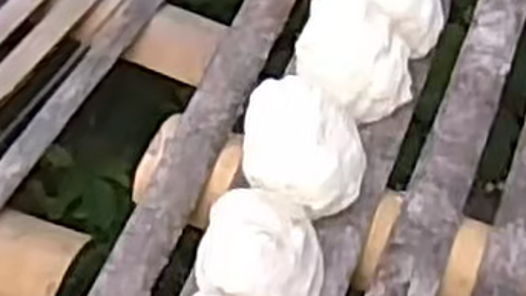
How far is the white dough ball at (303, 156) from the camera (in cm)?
83.8
